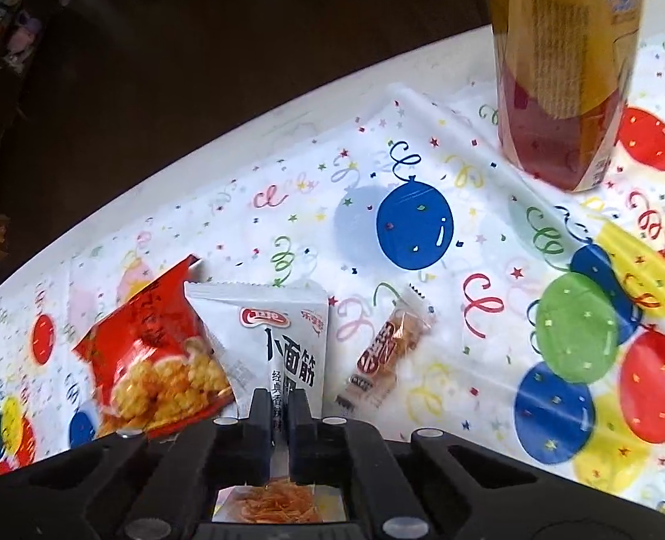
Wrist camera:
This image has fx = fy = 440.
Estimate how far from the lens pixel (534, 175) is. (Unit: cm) Around 21.0 cm.
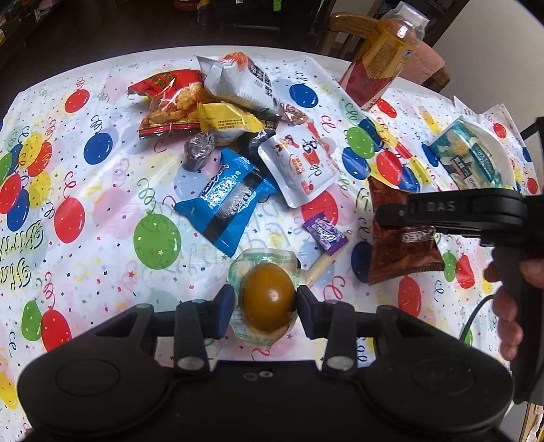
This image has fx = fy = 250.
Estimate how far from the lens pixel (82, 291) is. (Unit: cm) Around 18.4 cm.
